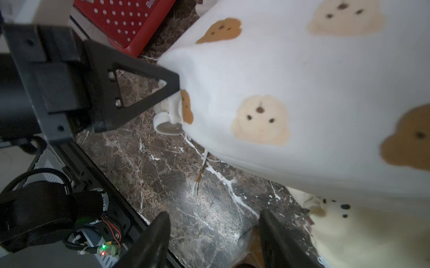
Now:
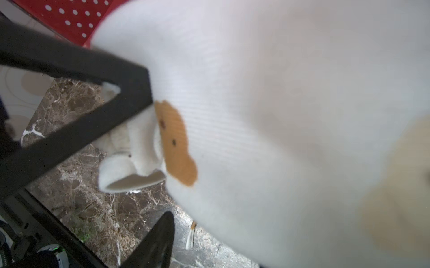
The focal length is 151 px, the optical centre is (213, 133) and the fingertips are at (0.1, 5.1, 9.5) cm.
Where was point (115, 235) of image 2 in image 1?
[140, 188]
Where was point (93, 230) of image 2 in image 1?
[125, 183]
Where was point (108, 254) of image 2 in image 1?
[135, 200]
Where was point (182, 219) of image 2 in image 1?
[187, 182]
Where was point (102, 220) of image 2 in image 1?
[131, 177]
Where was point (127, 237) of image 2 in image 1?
[148, 190]
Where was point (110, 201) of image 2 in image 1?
[138, 164]
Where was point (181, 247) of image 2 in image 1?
[185, 201]
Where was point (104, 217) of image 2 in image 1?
[133, 175]
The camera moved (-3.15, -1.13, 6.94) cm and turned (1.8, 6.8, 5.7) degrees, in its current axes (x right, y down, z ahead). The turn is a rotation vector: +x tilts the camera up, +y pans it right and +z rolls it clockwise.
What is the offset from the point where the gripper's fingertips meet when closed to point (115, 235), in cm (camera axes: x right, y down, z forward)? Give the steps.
Match in image 1: (140, 188)
Lens distortion: small
With the camera's turn undone = (140, 188) rotated by (-1.8, -6.8, -5.7) degrees = (122, 206)
Disparity in y = 206 − 235 = -29 px
Pixels from centre = 206 − 133 = 73 px
Depth = (focal length × move down − pixels from centre × move ahead) ÷ disparity = (151 × (-1.13) − 73 × 6.94) ÷ (-29) = (-170.63 − 506.62) ÷ (-29) = -677.25 ÷ (-29) = 23.4 cm
Right of the camera ≈ -15.2 cm
Down from the camera ≈ 14.8 cm
From the fingertips = (right, down, depth) − fingertips = (-15.2, 14.8, 23.4) − (0.1, 5.1, 9.5) = (-15.3, 9.7, 13.9) cm
Is that point where the fingertips would close? no
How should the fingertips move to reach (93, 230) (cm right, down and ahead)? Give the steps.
Match in image 1: (125, 183)
Lens distortion: small
With the camera's turn undone = (125, 183) rotated by (-1.8, -6.8, -5.7) degrees = (104, 203)
Disparity in y = 203 − 230 = -27 px
Pixels from centre = 203 − 133 = 70 px
Depth = (focal length × move down − pixels from centre × move ahead) ÷ disparity = (151 × (-1.13) − 70 × 6.94) ÷ (-27) = (-170.63 − 485.8) ÷ (-27) = -656.43 ÷ (-27) = 24.3 cm
Right of the camera ≈ -19.4 cm
Down from the camera ≈ 14.7 cm
From the fingertips = (right, down, depth) − fingertips = (-19.4, 14.7, 24.3) − (0.1, 5.1, 9.5) = (-19.5, 9.6, 14.8) cm
Is that point where the fingertips would close? no
